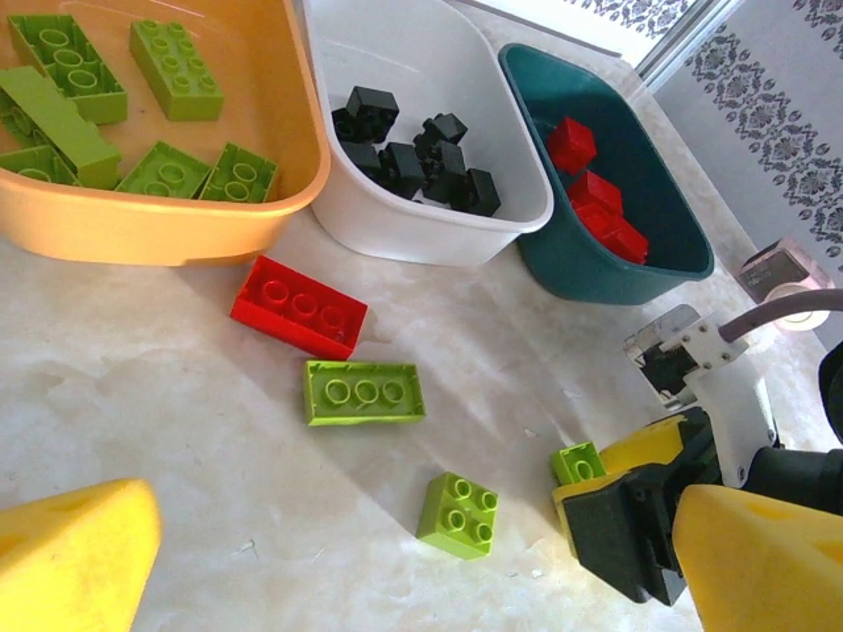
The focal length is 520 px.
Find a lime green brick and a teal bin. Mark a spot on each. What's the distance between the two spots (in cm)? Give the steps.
Lime green brick: pixel (461, 510), depth ~ 25.3 cm
Teal bin: pixel (567, 260), depth ~ 36.9 cm
Offset in the image plane ~ 16.1 cm
Depth offset = 36.9 - 25.3 = 11.6 cm
Distance = sqrt(offset in the image plane**2 + depth offset**2) = sqrt(16.1**2 + 11.6**2) = 19.8 cm
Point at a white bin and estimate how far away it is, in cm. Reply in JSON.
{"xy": [414, 49], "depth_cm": 44.7}
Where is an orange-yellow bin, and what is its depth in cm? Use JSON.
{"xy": [250, 46], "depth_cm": 36.0}
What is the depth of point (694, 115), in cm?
78.2
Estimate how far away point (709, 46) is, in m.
0.76
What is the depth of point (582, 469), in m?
0.31
